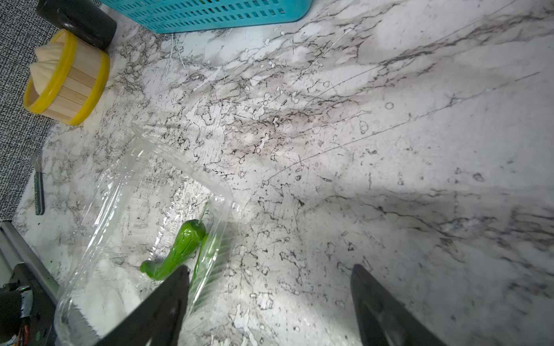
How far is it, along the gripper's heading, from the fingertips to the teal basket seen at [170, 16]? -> approximately 25.3 cm
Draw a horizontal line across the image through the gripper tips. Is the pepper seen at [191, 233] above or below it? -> above
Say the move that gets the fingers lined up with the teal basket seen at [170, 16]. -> 13.5 cm left, 14.1 cm up
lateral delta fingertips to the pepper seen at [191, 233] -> 6.8 cm left
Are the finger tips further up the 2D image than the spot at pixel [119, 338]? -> yes
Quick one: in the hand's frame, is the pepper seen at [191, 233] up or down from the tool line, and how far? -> 3.3 cm down
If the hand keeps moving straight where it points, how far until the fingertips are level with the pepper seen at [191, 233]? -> approximately 6.1 cm
